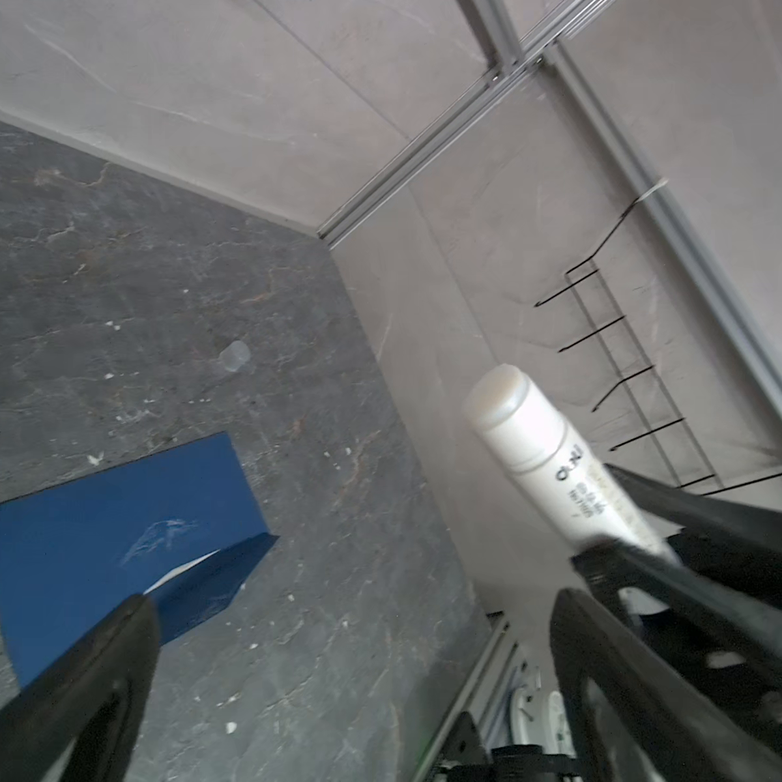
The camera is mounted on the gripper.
If the white glue stick at pixel column 536, row 447 had been mistakenly moved to exactly where the envelope at pixel column 109, row 535 is, which way would it need to go back in the image, left or right?
Answer: right
If a detector's box for the white glue stick at pixel column 536, row 447 landed squarely on the envelope at pixel column 109, row 535, is the box displaced to the right or left of where it belongs?
Answer: left
Which statement about distance from the camera is true: the white glue stick at pixel column 536, row 447 is nearer or the envelope at pixel column 109, row 535 is nearer?
Answer: the white glue stick is nearer
Would the white glue stick at pixel column 536, row 447 need a longer hook than the envelope at pixel column 109, row 535 to pull it in to the camera?
Answer: no
